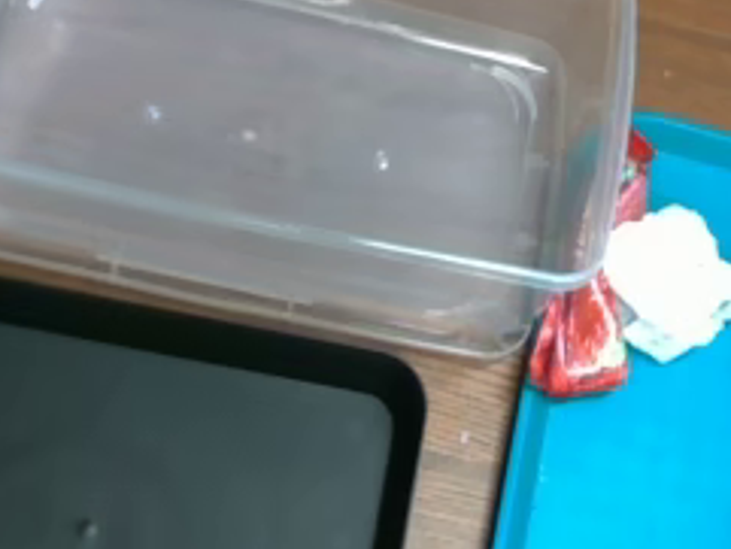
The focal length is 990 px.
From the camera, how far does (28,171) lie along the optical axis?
39.4 centimetres

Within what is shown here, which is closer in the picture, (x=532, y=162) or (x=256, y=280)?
(x=256, y=280)

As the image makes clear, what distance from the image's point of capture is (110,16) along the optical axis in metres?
0.534

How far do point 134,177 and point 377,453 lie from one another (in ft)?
0.596

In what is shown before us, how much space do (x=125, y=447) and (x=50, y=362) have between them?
2.10 inches

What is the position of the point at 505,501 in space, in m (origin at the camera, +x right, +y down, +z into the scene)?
(0.065, 0.105, 0.449)

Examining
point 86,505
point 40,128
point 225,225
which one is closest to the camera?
point 225,225

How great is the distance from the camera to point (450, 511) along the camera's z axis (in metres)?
0.455

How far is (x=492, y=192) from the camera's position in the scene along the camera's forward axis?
0.516 meters

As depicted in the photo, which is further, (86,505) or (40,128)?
(40,128)

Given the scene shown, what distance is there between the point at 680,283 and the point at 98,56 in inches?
12.54

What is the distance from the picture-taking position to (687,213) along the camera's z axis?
0.488 meters

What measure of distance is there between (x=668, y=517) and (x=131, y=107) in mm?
336

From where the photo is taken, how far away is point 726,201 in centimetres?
52.6

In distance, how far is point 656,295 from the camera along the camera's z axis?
473 mm

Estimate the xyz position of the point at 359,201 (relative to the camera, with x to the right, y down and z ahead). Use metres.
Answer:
(-0.002, -0.037, 0.508)

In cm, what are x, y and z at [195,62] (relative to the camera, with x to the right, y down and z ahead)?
(-8.7, -11.1, 53.0)

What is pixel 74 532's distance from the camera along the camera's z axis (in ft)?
1.440

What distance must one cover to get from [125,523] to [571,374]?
213mm

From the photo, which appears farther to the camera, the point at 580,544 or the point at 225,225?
the point at 580,544

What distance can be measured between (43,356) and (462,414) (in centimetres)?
19.5

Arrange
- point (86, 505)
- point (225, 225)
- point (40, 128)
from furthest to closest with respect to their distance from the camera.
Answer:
point (40, 128) > point (86, 505) > point (225, 225)

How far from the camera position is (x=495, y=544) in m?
0.441
